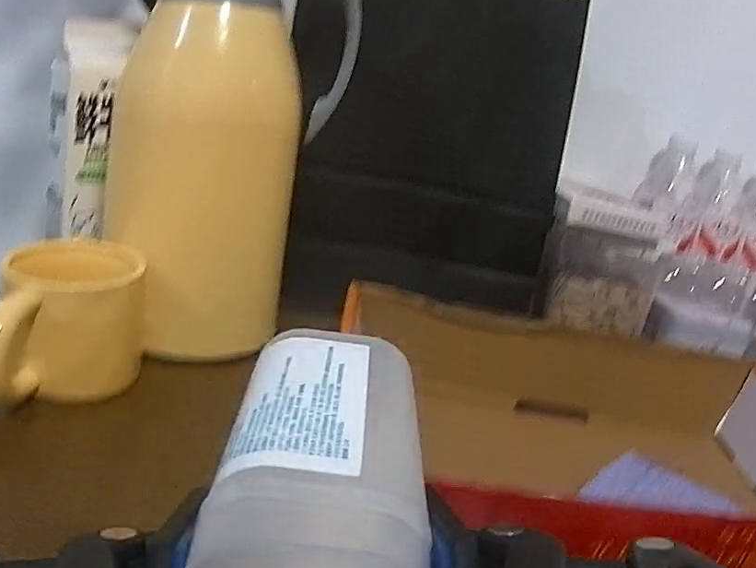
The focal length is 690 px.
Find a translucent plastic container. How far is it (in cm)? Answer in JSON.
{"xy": [310, 550], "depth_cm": 10.5}
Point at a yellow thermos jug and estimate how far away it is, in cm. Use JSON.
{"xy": [208, 105], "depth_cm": 42.8}
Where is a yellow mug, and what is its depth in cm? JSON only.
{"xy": [65, 325], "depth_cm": 39.0}
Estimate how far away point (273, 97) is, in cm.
44.9
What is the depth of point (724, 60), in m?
0.623
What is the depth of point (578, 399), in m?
0.486
